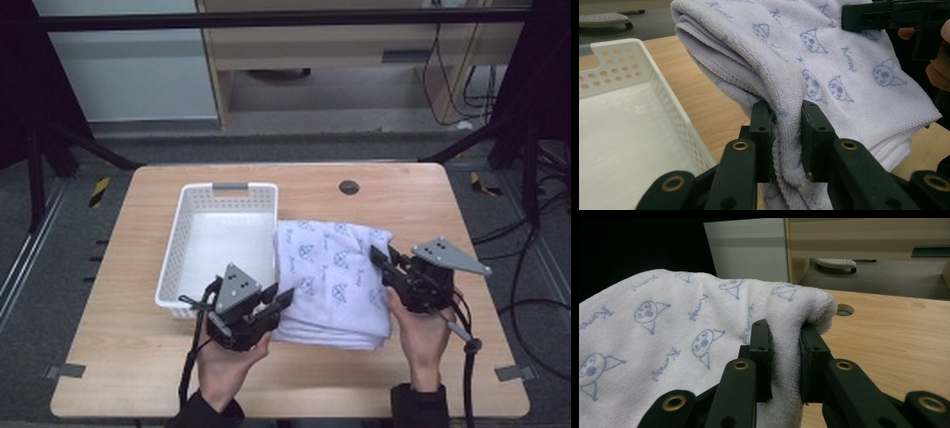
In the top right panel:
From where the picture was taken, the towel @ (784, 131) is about 0.092 m away.
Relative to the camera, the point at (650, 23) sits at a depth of 1.709 m.
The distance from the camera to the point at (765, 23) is 0.147 m.
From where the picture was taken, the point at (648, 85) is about 0.349 m away.
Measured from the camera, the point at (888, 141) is 0.157 m away.
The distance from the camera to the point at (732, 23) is 0.105 m.
